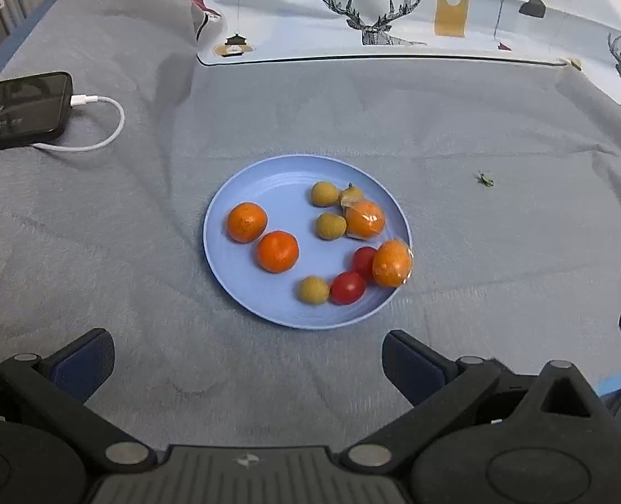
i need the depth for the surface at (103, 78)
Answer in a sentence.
The depth is 32.5 cm.
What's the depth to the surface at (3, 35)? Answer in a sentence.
The camera is 56.6 cm from the surface at (3, 35).
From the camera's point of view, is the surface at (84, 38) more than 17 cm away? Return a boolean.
True
